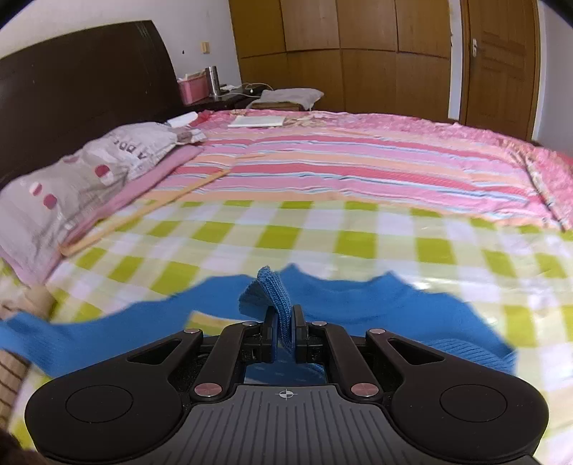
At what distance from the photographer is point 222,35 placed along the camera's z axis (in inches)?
60.43

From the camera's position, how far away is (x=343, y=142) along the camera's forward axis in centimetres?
69.6

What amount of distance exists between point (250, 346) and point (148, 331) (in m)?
0.233

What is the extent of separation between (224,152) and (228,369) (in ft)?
2.516

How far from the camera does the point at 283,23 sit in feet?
4.941

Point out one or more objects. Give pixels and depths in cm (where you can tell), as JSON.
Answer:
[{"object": "dark headboard", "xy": [82, 86]}, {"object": "pillow", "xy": [89, 168], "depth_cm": 50.4}]

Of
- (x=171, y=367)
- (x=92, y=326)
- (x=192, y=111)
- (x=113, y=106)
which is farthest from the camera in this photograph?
(x=192, y=111)

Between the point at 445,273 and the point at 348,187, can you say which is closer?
the point at 445,273

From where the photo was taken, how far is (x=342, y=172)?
55.3 centimetres

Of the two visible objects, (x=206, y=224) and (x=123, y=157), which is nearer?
(x=206, y=224)

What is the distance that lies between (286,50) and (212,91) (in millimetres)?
873

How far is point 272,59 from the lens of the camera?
1.740 metres

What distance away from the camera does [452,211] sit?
40.1cm

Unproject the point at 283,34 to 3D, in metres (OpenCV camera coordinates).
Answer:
(-0.040, -1.626, 1.569)

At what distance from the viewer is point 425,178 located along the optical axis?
19.84 inches

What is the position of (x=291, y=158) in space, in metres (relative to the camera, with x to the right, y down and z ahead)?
(0.008, -0.220, 0.644)

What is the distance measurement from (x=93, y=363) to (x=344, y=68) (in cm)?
214.9

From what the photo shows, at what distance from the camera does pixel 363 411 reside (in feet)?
0.164
